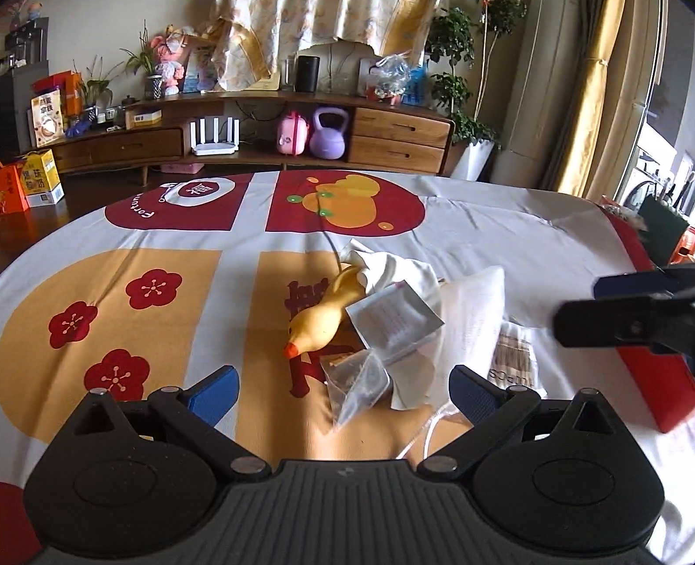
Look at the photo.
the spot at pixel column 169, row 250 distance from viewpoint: 0.303 m
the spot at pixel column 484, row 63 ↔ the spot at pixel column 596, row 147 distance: 0.766 m
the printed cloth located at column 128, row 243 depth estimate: 0.304 m
